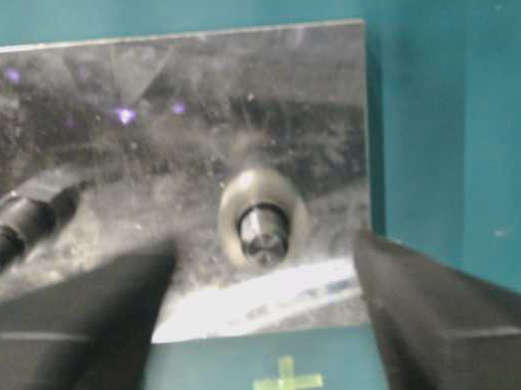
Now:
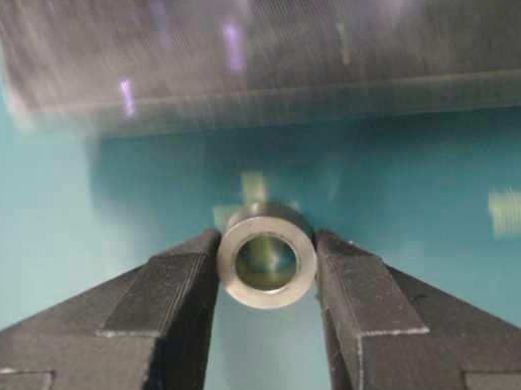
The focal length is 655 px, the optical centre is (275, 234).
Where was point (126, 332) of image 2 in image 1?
on the gripper
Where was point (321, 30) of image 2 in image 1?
hidden
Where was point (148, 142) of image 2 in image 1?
hidden
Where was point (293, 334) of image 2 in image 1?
out of view
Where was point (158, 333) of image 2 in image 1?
on the gripper
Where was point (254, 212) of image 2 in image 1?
out of view
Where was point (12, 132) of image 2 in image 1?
out of view
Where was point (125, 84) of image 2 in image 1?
hidden
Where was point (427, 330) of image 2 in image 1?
on the gripper
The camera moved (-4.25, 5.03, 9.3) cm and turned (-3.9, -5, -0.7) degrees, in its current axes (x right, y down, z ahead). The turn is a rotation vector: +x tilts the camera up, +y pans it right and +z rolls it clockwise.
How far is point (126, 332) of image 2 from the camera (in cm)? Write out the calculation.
Same point in image 1: it moves with the camera, so can't triangulate
Estimated depth ≈ 9.2 cm
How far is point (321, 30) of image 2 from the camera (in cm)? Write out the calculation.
Same point in image 1: hidden, so can't triangulate
Estimated depth ≈ 13.0 cm
